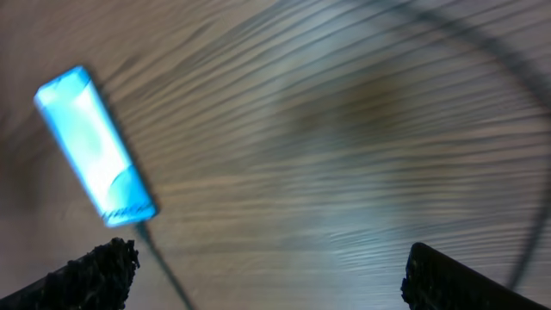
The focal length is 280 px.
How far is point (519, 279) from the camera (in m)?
0.210
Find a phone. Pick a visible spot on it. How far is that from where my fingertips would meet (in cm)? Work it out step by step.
Where the fingertips would meet: pixel (272, 256), depth ~ 9.5 cm
Phone: pixel (93, 147), depth ~ 27.3 cm
Forward = object depth - fingertip depth = 27.3 - 9.5 = 17.8 cm
Right of the fingertips ~ -17.6 cm
Down from the fingertips ~ -4.1 cm
Total distance = sqrt(forward**2 + right**2 + down**2) = sqrt(17.8**2 + (-17.6)**2 + (-4.1)**2) = 25.4 cm
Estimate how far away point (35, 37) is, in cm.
25.8
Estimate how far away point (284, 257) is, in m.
0.264
